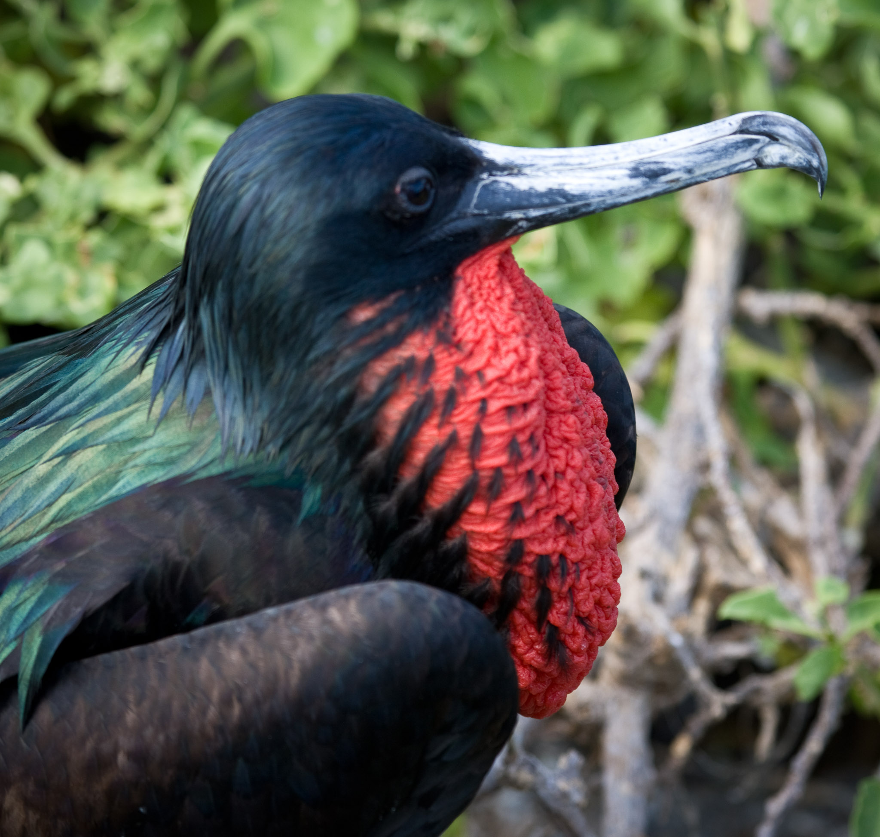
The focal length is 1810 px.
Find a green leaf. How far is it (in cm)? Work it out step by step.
Location: (763, 611)
Edges: (724, 599), (817, 631)
Size in the image = √((817 − 724)² + (631 − 599)²) = 98 px
Physical size ≈ 3.5 cm
Depth = focal length × physical size ÷ size in the image = 1810 × 3.5 ÷ 98 = 64.6 cm
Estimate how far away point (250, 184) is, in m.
0.469
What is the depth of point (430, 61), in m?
0.913
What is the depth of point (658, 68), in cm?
87.3
